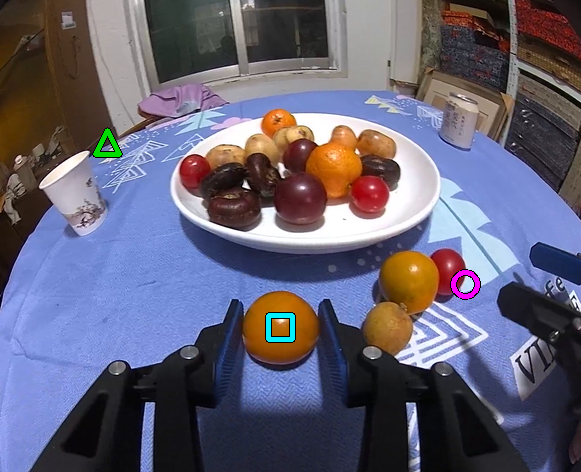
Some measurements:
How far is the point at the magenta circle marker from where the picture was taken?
147 millimetres.

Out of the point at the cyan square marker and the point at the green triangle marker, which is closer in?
The point at the cyan square marker.

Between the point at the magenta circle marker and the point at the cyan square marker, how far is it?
143 millimetres.

